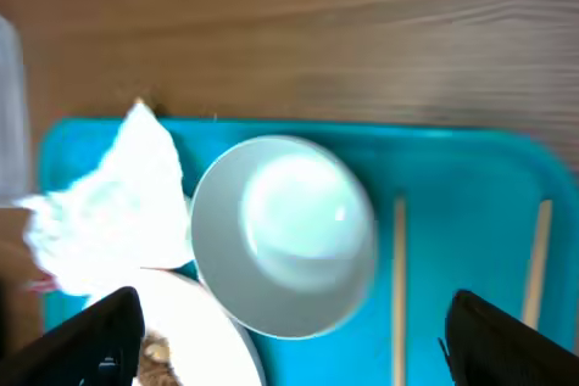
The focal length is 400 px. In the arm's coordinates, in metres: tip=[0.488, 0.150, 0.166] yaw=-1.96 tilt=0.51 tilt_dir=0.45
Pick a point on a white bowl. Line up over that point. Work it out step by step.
White bowl: at (280, 214)
Spot straight below the gripper: (395, 196)
Error right in the picture: about -0.078 m
Error up in the picture: about -0.018 m
Picture right, in the arm's axes = (cos(yaw), sin(yaw)) = (cos(-1.96), sin(-1.96)) = (-0.379, -0.925)
Picture up, in the arm's axes = (-sin(yaw), cos(yaw)) = (0.925, -0.379)
Move = error right * picture right + error up * picture up = -0.078 * (-0.379, -0.925) + (-0.018) * (0.925, -0.379) = (0.013, 0.079) m
Goal = tip + move = (0.488, 0.150) + (0.013, 0.079) = (0.501, 0.229) m
Length of the move = sqrt(0.013^2 + 0.079^2) = 0.080 m
Lined up before the move (within 0.02 m)? 0.080 >= 0.02, so no
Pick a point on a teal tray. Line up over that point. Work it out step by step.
Teal tray: at (475, 177)
Spot straight below the gripper: (395, 196)
Error right in the picture: about 0.045 m
Error up in the picture: about 0.015 m
Picture right, in the arm's axes = (cos(yaw), sin(yaw)) = (cos(-1.96), sin(-1.96)) = (-0.379, -0.925)
Picture up, in the arm's axes = (-sin(yaw), cos(yaw)) = (0.925, -0.379)
Move = error right * picture right + error up * picture up = 0.045 * (-0.379, -0.925) + 0.015 * (0.925, -0.379) = (-0.003, -0.047) m
Goal = tip + move = (0.488, 0.150) + (-0.003, -0.047) = (0.485, 0.103) m
Length of the move = sqrt((-0.003)^2 + (-0.047)^2) = 0.047 m
Lined up before the move (within 0.02 m)? 0.047 >= 0.02, so no
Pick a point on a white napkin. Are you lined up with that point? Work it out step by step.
White napkin: at (107, 227)
Spot straight below the gripper: (395, 196)
Error right in the picture: about -0.227 m
Error up in the picture: about -0.039 m
Picture right, in the arm's axes = (cos(yaw), sin(yaw)) = (cos(-1.96), sin(-1.96)) = (-0.379, -0.925)
Picture up, in the arm's axes = (-sin(yaw), cos(yaw)) = (0.925, -0.379)
Move = error right * picture right + error up * picture up = -0.227 * (-0.379, -0.925) + (-0.039) * (0.925, -0.379) = (0.050, 0.225) m
Goal = tip + move = (0.488, 0.150) + (0.050, 0.225) = (0.538, 0.375) m
Length of the move = sqrt(0.050^2 + 0.225^2) = 0.230 m
Lined up (within 0.02 m)? 0.230 >= 0.02, so no
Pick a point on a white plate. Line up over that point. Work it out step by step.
White plate: at (216, 361)
Spot straight below the gripper: (395, 196)
Error right in the picture: about -0.129 m
Error up in the picture: about -0.136 m
Picture right, in the arm's axes = (cos(yaw), sin(yaw)) = (cos(-1.96), sin(-1.96)) = (-0.379, -0.925)
Picture up, in the arm's axes = (-sin(yaw), cos(yaw)) = (0.925, -0.379)
Move = error right * picture right + error up * picture up = -0.129 * (-0.379, -0.925) + (-0.136) * (0.925, -0.379) = (-0.077, 0.171) m
Goal = tip + move = (0.488, 0.150) + (-0.077, 0.171) = (0.411, 0.321) m
Length of the move = sqrt((-0.077)^2 + 0.171^2) = 0.188 m
Lined up before the move (within 0.02 m)? 0.188 >= 0.02, so no
